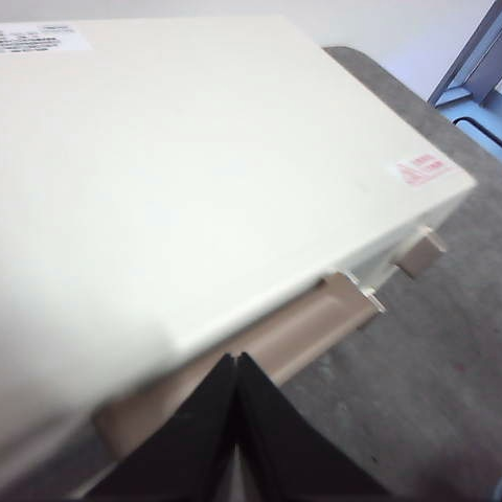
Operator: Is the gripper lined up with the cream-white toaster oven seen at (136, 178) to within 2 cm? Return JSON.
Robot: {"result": false}
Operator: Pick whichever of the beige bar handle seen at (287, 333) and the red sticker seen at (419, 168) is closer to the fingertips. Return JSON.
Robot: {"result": "beige bar handle"}
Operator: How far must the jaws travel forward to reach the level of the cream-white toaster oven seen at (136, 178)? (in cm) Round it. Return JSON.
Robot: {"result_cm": 10}
